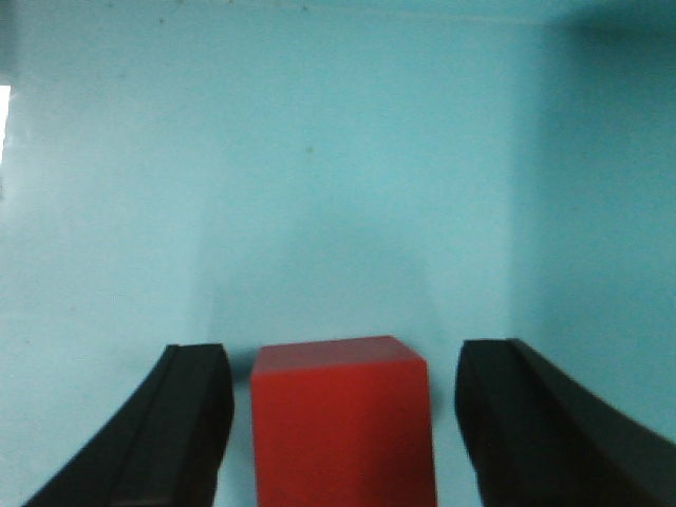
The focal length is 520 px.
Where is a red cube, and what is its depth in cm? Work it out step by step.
Pixel: (341, 406)
Edge pixels: (253, 431), (430, 419)
Size in pixels = sqrt((430 - 253)**2 + (431 - 419)**2) = 177 px
True size ~ 3.6 cm
Distance from the camera = focal length * true size / size in pixels = 520 * 3.6 / 177 = 10.6 cm
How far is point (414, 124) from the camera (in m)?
0.15
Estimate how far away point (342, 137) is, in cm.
14.6
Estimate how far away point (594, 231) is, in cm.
15.3
